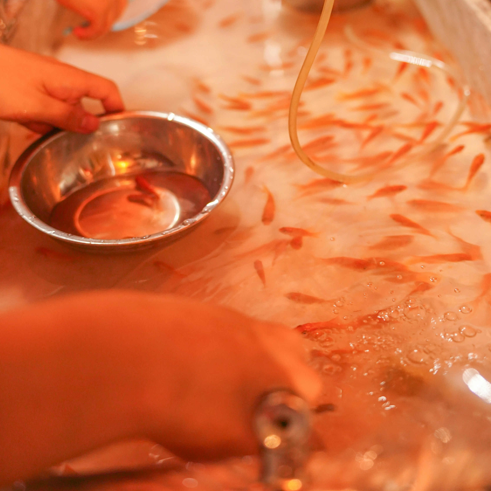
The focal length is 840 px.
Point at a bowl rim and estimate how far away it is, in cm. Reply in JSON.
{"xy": [126, 240], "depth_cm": 52.3}
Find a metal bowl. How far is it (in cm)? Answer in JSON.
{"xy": [119, 162], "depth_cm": 65.0}
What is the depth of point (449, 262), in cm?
54.4
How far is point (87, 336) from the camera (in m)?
0.398
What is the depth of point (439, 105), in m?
0.709
